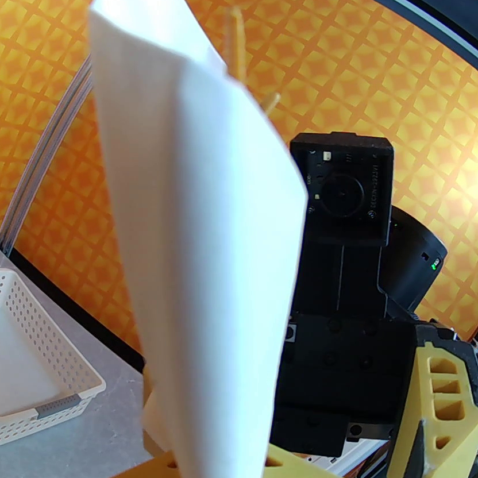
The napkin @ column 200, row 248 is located 7.0 centimetres from the end effector's fingertips.
